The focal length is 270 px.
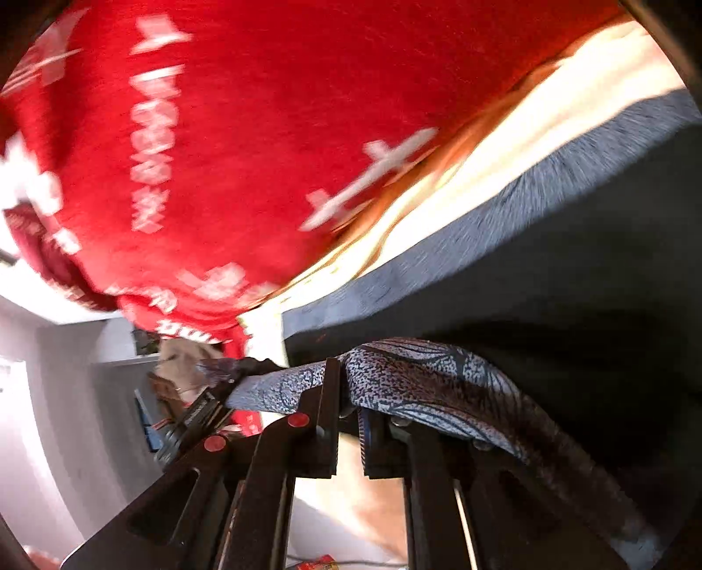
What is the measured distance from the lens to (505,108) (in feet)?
0.37

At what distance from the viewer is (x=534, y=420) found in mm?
97

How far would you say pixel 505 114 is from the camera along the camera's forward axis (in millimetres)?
115

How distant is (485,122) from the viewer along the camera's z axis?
0.425 feet

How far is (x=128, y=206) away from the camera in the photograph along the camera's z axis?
25.5 centimetres

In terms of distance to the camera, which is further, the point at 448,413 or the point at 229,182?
the point at 229,182

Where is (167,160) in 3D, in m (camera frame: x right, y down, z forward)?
(-0.168, -0.130, 0.192)

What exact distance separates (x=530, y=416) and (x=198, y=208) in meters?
0.33

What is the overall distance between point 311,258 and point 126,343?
3.21 m

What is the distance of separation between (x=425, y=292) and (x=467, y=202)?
74 mm

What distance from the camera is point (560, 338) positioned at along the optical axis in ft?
0.37

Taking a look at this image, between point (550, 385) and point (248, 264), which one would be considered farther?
point (248, 264)

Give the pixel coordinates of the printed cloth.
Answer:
(439, 373)

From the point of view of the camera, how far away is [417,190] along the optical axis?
0.633 feet

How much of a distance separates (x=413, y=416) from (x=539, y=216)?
12.6 cm

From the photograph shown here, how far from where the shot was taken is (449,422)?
0.247 ft

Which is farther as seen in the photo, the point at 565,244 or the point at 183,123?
the point at 183,123

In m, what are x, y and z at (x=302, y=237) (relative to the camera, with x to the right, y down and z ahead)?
(-0.044, -0.063, 0.278)
